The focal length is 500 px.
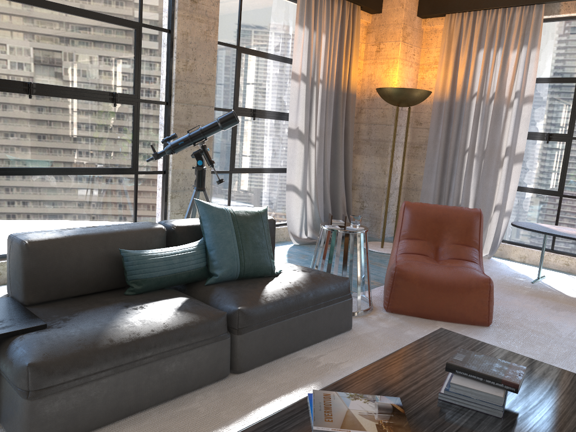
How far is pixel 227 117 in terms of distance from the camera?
394 centimetres

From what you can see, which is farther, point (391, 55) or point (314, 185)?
point (391, 55)

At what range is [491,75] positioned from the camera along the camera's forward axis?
222 inches

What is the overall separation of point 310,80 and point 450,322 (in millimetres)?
3084

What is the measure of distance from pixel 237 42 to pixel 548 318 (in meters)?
3.73

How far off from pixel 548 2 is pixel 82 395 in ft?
18.4

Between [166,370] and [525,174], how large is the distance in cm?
491

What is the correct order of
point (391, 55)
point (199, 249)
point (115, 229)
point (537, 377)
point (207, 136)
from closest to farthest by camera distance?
point (537, 377)
point (115, 229)
point (199, 249)
point (207, 136)
point (391, 55)

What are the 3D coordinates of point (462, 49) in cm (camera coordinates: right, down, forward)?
(205, -195, 586)

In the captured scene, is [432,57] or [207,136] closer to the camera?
[207,136]

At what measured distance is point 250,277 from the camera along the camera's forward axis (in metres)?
2.93

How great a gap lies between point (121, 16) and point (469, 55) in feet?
13.0

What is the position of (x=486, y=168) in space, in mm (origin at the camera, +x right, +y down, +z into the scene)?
(2253, -539, 5653)

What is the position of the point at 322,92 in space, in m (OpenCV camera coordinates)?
(0.39, -1.41, 5.68)

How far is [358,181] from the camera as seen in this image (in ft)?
21.6

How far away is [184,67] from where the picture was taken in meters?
4.50

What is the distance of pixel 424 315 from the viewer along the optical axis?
3610mm

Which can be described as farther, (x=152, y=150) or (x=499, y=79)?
(x=499, y=79)

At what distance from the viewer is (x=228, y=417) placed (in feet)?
7.20

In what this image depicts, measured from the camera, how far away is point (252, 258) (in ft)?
9.62

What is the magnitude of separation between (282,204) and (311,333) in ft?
9.83

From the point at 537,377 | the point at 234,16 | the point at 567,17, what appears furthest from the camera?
the point at 567,17

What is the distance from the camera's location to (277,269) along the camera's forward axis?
10.2ft
